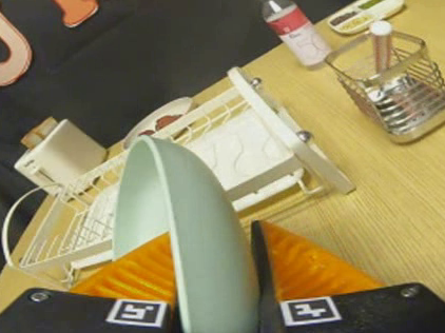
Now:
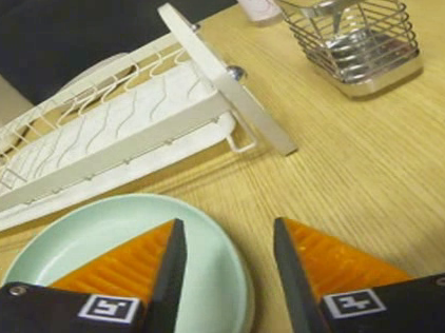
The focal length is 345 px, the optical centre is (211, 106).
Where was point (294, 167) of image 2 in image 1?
[354, 202]
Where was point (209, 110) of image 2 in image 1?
[286, 167]
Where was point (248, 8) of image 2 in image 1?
[298, 54]
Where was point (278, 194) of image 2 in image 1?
[342, 225]
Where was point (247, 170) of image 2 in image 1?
[316, 206]
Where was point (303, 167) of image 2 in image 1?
[360, 201]
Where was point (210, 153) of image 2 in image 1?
[284, 194]
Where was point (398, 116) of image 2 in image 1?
[435, 156]
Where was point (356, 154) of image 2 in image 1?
[402, 191]
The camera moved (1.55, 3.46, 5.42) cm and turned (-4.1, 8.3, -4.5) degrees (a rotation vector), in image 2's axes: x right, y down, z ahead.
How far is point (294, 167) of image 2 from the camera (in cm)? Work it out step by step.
Same point in image 1: (354, 202)
Lens distortion: too large to triangulate
Depth by eye ≈ 23.5 cm
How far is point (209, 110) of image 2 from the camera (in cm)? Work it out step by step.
Same point in image 1: (286, 167)
Lens distortion: too large to triangulate
Depth by eye ≈ 22.3 cm
